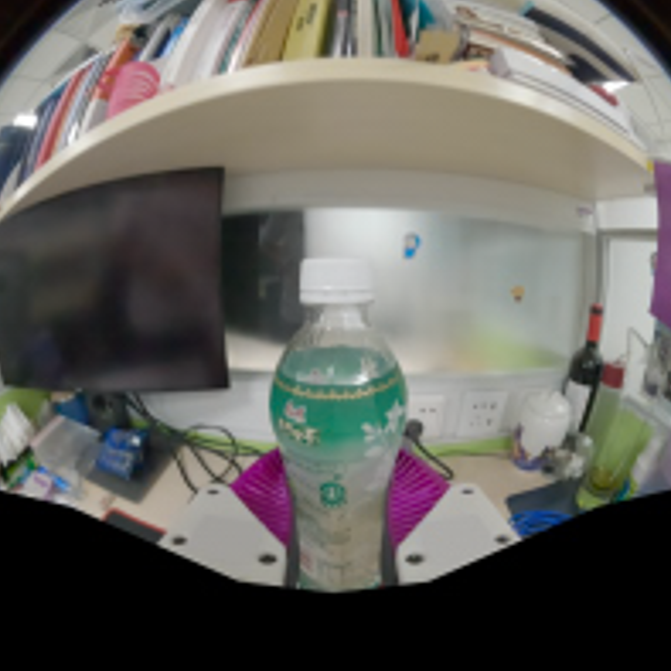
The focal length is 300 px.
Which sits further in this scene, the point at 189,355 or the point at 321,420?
the point at 189,355

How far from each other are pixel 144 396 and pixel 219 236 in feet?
1.156

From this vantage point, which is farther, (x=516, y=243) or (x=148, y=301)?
(x=516, y=243)

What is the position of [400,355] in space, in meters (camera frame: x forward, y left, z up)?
(0.465, -0.102, -0.033)

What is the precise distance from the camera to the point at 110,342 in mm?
350

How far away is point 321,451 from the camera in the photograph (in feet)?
0.315

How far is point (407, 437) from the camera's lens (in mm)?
418

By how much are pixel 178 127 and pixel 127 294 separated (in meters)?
0.249

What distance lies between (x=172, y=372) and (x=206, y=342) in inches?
2.94

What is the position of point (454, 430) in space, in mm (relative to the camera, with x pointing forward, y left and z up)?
(458, -201, -163)

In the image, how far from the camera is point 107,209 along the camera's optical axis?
296mm

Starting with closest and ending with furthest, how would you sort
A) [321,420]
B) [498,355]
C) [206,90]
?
1. [321,420]
2. [206,90]
3. [498,355]

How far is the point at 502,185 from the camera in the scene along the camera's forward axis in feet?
1.184

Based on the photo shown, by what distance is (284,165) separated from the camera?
0.355m

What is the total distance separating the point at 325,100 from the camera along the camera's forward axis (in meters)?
0.181

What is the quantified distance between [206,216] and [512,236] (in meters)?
0.461

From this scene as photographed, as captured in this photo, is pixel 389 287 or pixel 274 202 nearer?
pixel 274 202

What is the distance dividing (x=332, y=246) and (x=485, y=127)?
0.908 ft

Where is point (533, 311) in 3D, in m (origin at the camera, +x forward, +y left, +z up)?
(0.430, -0.341, 0.037)

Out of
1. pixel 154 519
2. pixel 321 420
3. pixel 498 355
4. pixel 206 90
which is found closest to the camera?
pixel 321 420

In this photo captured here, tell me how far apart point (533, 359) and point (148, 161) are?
66.9 cm

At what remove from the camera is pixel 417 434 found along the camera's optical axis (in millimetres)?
424

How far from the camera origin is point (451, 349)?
45.7cm
